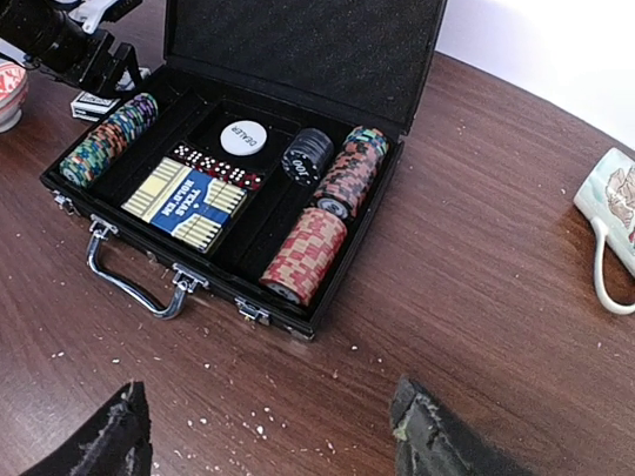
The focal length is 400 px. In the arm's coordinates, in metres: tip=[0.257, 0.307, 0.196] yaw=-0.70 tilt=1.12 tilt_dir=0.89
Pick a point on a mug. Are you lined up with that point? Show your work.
Mug: at (605, 199)
Where the gripper would land if it went straight down: (284, 447)
Error right in the image ≈ 0.309 m
Error up in the image ≈ 0.155 m
Image right, in the arm's axes = (cos(yaw), sin(yaw)) = (cos(-0.70), sin(-0.70)) = (0.765, -0.644)
Image up, in the arm's axes = (-sin(yaw), cos(yaw)) = (0.644, 0.765)
Move = error right × image right + error up × image up = 0.309 × (0.765, -0.644) + 0.155 × (0.644, 0.765) = (0.336, -0.080) m
Target = tip + move = (0.257, 0.307) + (0.336, -0.080) = (0.593, 0.227) m
Distance to move = √(0.336² + (-0.080)²) = 0.345 m
Lined up (within 0.02 m)? 0.345 ≥ 0.02, so no
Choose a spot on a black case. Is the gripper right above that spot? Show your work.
Black case: at (303, 14)
Where the gripper would land if it went straight down: (284, 447)
Error right in the image ≈ 0.035 m
Error up in the image ≈ 0.350 m
Image right, in the arm's axes = (cos(yaw), sin(yaw)) = (cos(-0.70), sin(-0.70)) = (0.765, -0.644)
Image up, in the arm's axes = (-sin(yaw), cos(yaw)) = (0.644, 0.765)
Move = error right × image right + error up × image up = 0.035 × (0.765, -0.644) + 0.350 × (0.644, 0.765) = (0.252, 0.245) m
Target = tip + move = (0.257, 0.307) + (0.252, 0.245) = (0.509, 0.552) m
Distance to move = √(0.252² + 0.245²) = 0.351 m
Lined up (within 0.02 m)? 0.351 ≥ 0.02, so no
